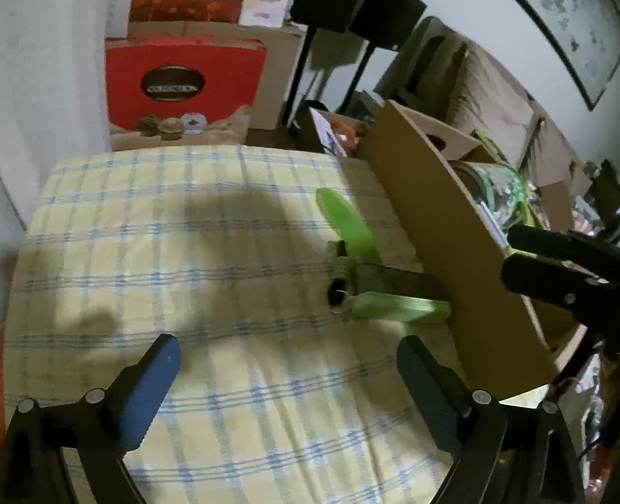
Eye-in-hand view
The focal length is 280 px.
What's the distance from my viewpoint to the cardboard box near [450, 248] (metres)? 0.253 metres
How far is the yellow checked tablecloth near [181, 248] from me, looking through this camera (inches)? 8.1 inches
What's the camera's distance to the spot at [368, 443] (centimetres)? 16.5 centimetres
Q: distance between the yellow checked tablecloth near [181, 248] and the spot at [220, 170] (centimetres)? 10.1 centimetres
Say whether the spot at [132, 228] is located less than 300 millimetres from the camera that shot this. yep
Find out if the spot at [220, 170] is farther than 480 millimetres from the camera nope
